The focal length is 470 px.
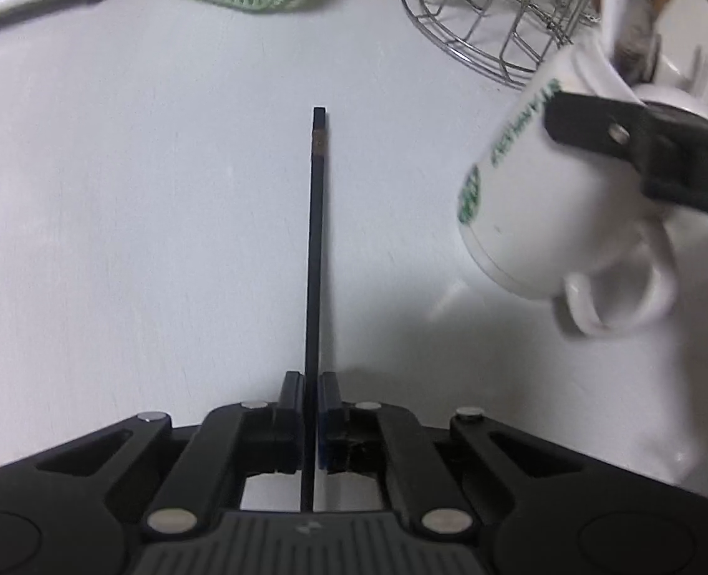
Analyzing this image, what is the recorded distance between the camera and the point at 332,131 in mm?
254

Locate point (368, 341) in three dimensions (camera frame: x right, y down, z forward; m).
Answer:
(0.007, 0.024, 0.209)

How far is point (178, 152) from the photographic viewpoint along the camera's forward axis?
226mm

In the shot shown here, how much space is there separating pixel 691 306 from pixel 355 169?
25.9 cm

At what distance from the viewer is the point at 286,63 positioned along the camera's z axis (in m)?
0.269

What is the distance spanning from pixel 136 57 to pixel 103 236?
0.134 meters

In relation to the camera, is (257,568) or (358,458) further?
(358,458)

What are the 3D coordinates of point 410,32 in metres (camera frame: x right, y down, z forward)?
(0.046, -0.190, 0.312)

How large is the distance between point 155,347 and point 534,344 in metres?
0.184

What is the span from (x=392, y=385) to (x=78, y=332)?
141 mm

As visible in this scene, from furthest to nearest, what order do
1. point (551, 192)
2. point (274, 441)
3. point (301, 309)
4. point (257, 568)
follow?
point (301, 309) > point (551, 192) > point (274, 441) > point (257, 568)

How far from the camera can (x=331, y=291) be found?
21.5cm

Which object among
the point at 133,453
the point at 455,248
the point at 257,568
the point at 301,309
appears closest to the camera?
the point at 257,568

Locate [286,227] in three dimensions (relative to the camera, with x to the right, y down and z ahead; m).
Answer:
(-0.032, -0.029, 0.222)

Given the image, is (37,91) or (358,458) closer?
(358,458)

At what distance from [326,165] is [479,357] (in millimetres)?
126

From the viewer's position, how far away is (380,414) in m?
0.106

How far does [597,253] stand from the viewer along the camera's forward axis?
7.29 inches

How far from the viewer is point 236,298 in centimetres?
20.3

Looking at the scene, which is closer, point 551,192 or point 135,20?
point 551,192

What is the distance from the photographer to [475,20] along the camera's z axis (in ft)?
1.101

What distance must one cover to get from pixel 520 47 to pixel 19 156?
37.8 cm

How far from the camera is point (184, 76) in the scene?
24.9 centimetres
